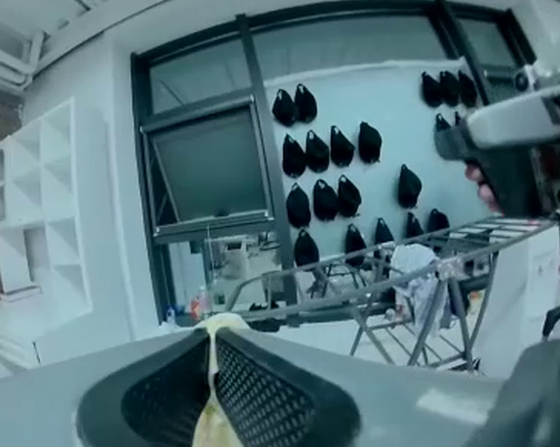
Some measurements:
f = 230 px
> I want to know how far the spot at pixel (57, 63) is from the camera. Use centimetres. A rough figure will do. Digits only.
114
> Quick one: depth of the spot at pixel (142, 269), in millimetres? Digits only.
1358
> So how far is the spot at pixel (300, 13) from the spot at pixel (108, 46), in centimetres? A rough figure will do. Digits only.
149
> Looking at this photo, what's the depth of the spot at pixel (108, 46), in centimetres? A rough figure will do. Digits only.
113
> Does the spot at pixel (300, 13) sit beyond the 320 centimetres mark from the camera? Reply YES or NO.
NO.
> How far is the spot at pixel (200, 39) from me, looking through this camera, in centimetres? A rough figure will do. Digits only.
147
